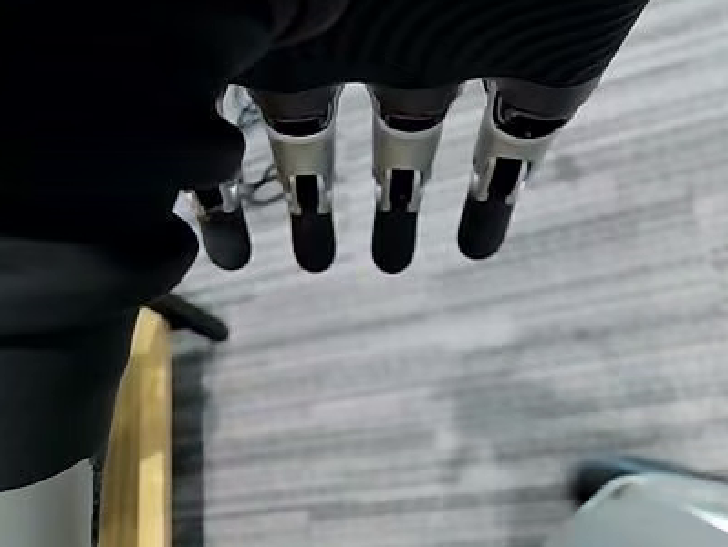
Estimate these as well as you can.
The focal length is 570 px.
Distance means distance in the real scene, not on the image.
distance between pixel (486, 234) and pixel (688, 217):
22.2 in
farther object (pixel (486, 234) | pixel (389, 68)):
pixel (486, 234)
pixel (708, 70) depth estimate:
26.7 in
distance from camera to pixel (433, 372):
26.2 in
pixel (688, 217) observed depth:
25.1 in
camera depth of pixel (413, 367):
26.5 in
